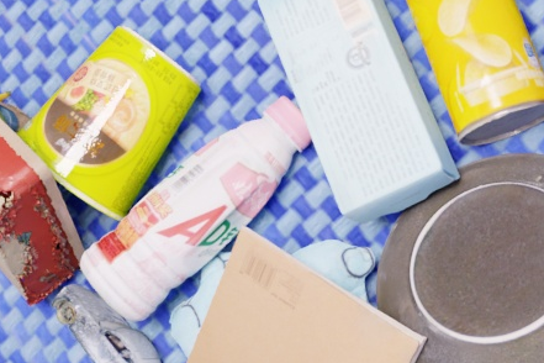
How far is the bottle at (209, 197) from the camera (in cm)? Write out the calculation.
Endpoints: (100, 297), (302, 115)
Physical size ≈ 20.1 cm
Size in pixels = sqrt((302 - 100)^2 + (297 - 115)^2) = 272 px
Focal length ≈ 1130 px
Depth = focal length * physical size / size in pixels = 1130 * 20.1 / 272 = 83.5 cm
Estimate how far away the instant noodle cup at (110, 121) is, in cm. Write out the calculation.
Endpoints: (168, 56), (61, 186)
Physical size ≈ 12.9 cm
Size in pixels = sqrt((168 - 61)^2 + (186 - 56)^2) = 168 px
Depth = focal length * physical size / size in pixels = 1130 * 12.9 / 168 = 86.8 cm
